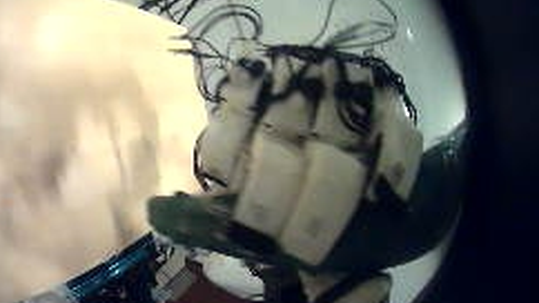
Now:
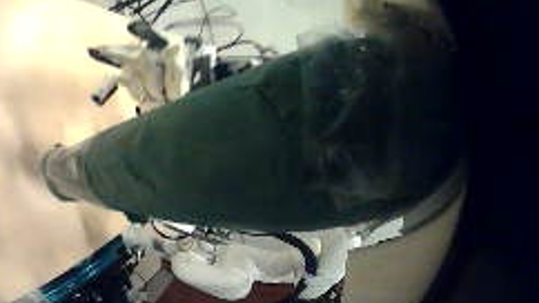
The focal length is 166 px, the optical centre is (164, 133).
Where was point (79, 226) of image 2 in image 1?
[111, 224]
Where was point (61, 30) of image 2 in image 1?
[90, 29]
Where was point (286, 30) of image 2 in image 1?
[312, 23]
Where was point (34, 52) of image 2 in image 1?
[65, 52]
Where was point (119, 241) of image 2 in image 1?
[149, 239]
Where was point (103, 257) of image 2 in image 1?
[132, 255]
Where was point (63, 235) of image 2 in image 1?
[94, 232]
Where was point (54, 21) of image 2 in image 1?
[83, 20]
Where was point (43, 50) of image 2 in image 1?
[74, 49]
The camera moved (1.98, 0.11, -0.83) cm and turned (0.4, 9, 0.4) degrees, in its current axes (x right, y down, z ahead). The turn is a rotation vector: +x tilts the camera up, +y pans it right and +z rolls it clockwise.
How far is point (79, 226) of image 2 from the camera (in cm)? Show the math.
Match in image 1: (111, 224)
Lens distortion: too large to triangulate
Depth by eye ≈ 36.8 cm
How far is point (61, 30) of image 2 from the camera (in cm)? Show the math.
Match in image 1: (90, 29)
Lens distortion: too large to triangulate
Depth by eye ≈ 37.8 cm
